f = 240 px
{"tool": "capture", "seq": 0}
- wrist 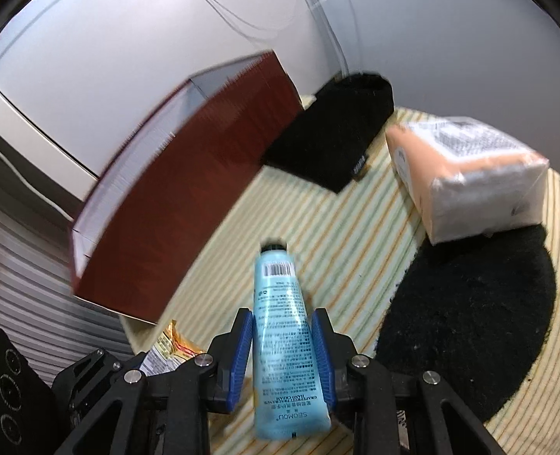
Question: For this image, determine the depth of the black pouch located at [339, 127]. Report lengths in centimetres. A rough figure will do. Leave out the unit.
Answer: 22

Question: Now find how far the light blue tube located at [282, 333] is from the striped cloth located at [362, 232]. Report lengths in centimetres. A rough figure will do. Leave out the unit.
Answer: 10

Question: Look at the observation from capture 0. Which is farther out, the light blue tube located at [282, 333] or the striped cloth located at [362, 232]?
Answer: striped cloth

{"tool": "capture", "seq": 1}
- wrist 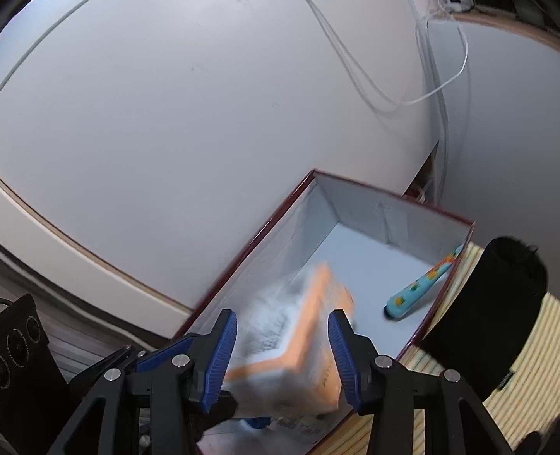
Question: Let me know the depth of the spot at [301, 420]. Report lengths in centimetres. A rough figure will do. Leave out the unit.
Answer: 18

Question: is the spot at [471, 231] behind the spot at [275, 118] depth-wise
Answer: No.

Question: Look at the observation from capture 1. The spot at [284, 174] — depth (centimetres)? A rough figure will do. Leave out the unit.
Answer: 26

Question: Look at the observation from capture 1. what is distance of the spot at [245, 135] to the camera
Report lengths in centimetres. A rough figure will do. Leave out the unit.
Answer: 21

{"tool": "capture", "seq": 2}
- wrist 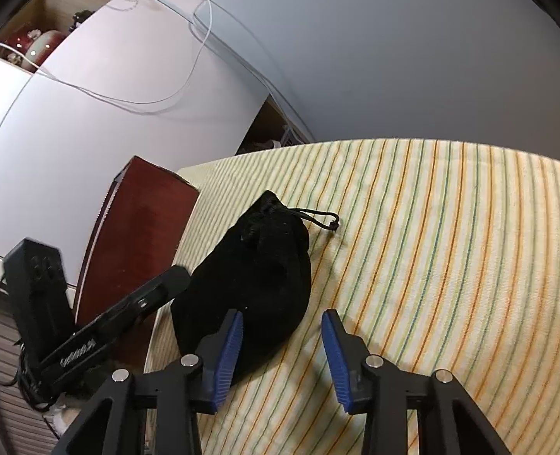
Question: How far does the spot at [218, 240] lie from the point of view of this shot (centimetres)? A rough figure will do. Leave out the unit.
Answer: 23

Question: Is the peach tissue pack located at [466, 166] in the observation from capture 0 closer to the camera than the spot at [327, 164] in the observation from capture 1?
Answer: Yes.

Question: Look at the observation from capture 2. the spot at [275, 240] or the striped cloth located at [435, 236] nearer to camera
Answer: striped cloth located at [435, 236]

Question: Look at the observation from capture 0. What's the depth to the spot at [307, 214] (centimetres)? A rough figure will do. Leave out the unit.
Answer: 21

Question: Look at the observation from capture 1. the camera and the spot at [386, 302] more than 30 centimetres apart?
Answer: No.

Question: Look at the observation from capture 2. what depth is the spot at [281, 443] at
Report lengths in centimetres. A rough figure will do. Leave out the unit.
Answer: 11

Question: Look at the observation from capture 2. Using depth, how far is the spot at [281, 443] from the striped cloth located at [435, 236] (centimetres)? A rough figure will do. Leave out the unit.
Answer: 16

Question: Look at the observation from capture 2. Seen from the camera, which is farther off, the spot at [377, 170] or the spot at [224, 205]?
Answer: spot at [224, 205]

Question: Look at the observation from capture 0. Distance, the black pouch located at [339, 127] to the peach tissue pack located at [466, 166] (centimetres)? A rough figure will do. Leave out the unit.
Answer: 15

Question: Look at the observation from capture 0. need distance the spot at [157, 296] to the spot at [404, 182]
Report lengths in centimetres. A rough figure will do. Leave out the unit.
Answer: 24

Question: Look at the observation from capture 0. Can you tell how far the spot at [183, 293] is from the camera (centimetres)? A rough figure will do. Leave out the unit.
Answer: 22

